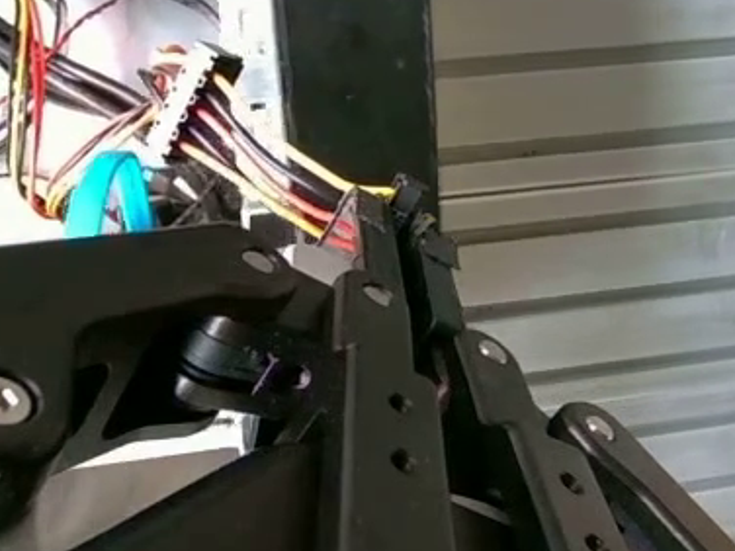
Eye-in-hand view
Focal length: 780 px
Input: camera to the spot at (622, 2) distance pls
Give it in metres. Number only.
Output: 0.369
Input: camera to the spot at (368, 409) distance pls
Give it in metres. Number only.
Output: 0.089
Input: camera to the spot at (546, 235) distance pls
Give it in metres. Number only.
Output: 0.391
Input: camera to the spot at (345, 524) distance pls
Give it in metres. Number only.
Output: 0.071
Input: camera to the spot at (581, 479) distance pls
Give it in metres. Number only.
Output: 0.098
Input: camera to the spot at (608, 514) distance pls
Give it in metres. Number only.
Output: 0.094
